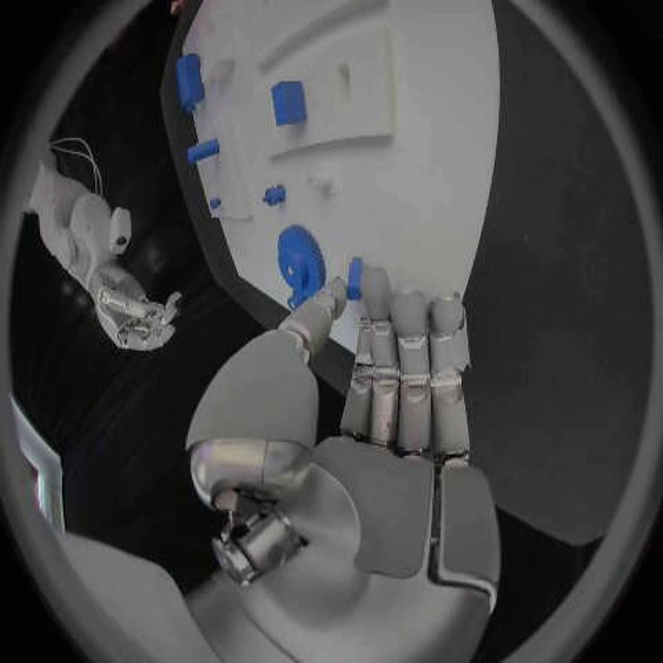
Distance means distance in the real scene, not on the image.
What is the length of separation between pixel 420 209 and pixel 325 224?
7.7cm

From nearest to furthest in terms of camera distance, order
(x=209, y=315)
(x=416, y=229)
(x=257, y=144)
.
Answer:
(x=416, y=229) → (x=257, y=144) → (x=209, y=315)

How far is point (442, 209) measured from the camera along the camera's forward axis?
0.083m

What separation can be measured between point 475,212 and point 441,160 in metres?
0.027

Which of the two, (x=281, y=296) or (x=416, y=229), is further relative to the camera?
(x=281, y=296)

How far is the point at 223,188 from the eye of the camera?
19.7 centimetres

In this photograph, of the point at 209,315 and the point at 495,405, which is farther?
the point at 209,315

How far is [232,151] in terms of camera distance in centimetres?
15.0

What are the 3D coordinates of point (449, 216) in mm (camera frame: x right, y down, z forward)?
(61, -49, 82)

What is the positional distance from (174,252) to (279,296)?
1.108m

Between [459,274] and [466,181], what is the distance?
43 millimetres

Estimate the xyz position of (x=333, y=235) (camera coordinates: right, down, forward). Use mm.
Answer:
(-2, -61, 143)

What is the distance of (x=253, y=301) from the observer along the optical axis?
0.399 meters

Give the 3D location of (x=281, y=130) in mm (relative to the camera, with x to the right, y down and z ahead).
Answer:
(-41, -122, 107)

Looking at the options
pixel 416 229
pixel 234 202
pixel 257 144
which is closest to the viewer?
pixel 416 229

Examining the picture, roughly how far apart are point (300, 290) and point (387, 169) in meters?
0.121

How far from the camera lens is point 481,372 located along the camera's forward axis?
0.394 ft

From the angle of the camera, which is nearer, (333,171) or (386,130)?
(386,130)

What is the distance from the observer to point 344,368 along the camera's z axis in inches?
10.22

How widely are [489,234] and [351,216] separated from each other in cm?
8.9

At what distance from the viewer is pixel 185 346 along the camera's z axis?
79.3cm

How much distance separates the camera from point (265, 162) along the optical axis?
0.468 ft

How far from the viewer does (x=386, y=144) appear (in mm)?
82
